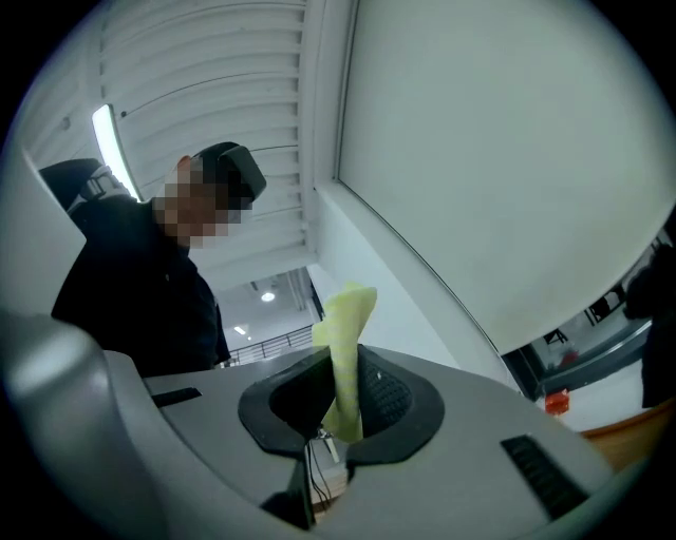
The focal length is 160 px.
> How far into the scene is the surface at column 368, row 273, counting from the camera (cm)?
105 cm or so.
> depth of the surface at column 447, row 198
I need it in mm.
It's about 584 mm away.
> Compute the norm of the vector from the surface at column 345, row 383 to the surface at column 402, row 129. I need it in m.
It's about 0.99 m.
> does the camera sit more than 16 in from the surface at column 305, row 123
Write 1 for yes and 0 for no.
1
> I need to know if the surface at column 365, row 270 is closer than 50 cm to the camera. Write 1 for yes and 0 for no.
0
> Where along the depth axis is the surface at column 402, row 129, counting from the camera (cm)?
About 62 cm from the camera.
